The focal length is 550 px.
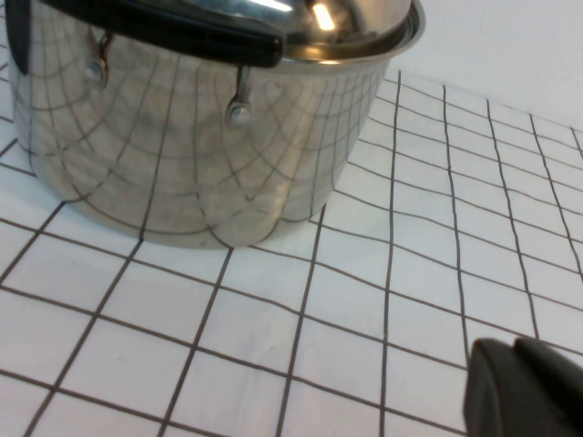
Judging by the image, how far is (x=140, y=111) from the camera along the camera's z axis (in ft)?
0.793

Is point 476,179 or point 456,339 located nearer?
point 456,339

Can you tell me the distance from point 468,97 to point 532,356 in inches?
18.53

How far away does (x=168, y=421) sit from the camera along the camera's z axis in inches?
9.30

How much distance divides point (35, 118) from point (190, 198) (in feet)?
0.278

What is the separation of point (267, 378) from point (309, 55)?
5.84 inches

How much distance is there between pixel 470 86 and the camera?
0.534 metres

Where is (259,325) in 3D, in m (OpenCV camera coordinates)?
(-0.016, 0.049, 0.284)

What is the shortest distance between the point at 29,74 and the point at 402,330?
9.05 inches

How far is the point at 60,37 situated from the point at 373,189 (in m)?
0.229

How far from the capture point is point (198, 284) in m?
0.291

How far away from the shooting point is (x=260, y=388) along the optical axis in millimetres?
259

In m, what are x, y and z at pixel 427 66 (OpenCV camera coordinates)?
(0.131, -0.156, 0.528)

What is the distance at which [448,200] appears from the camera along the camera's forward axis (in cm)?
40.8

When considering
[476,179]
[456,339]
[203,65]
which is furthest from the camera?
[476,179]

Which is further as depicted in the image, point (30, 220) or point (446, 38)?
point (446, 38)

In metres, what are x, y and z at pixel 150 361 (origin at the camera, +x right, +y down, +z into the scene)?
(-0.063, 0.060, 0.253)

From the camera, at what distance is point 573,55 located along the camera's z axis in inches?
19.58

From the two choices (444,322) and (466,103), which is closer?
(444,322)

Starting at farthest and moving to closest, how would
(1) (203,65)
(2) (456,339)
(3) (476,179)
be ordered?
(3) (476,179)
(2) (456,339)
(1) (203,65)

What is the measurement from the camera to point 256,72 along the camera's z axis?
225 mm

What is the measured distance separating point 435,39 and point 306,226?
26.8 centimetres

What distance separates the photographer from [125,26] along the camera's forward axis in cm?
16.3
